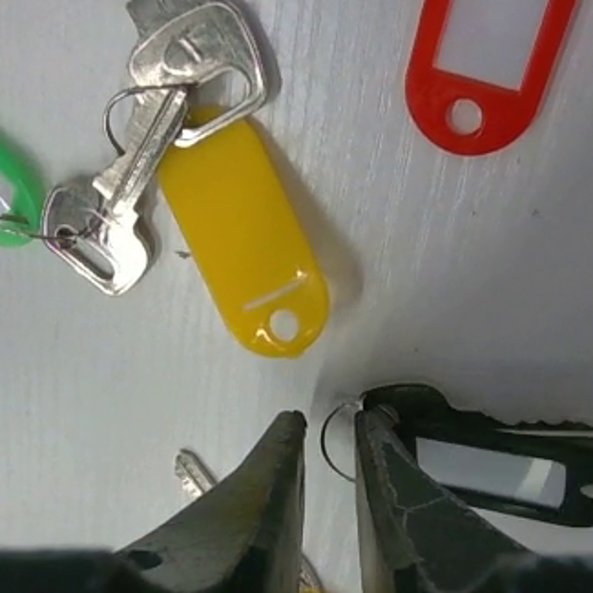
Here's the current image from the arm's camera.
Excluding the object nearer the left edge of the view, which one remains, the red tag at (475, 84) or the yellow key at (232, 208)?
the red tag
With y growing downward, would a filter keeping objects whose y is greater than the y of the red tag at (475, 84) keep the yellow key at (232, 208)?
yes
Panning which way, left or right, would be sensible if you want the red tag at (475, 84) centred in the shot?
right
